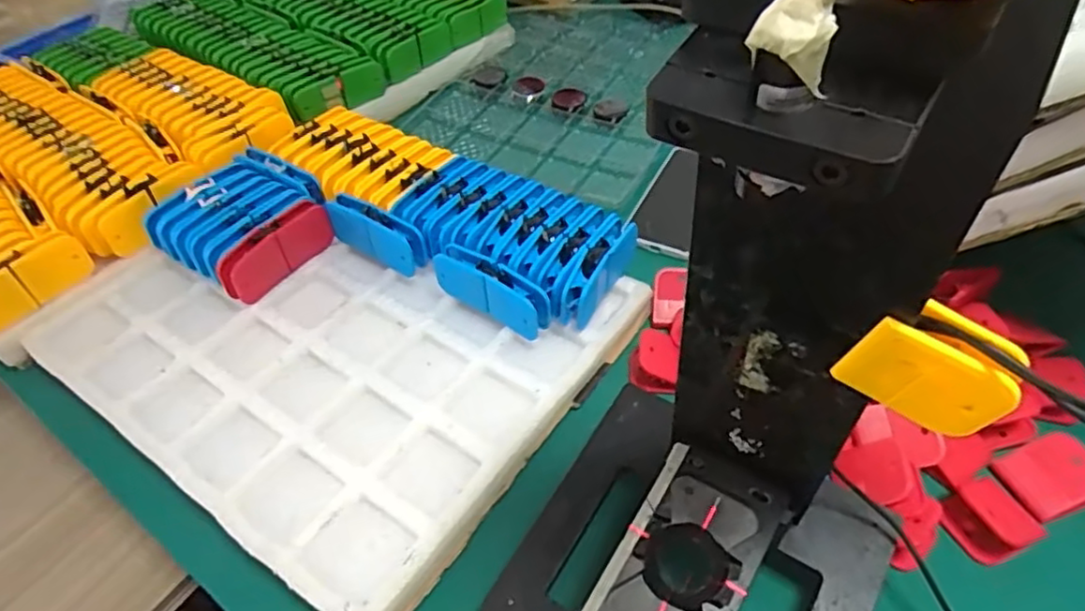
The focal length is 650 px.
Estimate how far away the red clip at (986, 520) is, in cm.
43.9
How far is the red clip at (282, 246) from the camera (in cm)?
59.4
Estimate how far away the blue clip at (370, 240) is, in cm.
61.0
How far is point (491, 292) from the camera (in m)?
0.542
